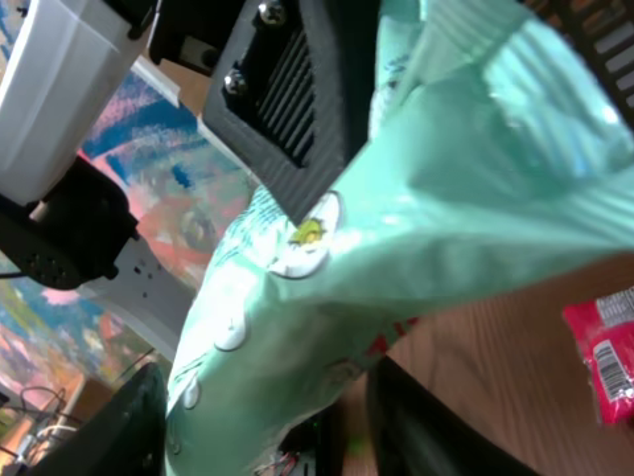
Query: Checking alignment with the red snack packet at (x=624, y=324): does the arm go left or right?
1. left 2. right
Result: 2
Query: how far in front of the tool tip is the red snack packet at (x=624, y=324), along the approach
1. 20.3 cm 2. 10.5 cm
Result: 1
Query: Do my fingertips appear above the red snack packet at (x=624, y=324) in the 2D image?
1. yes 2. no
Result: 2
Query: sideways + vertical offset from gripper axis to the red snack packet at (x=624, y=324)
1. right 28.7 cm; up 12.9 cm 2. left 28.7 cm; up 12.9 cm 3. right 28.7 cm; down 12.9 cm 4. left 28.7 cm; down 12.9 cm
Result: 3
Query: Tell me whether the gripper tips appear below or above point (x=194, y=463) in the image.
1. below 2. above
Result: 2
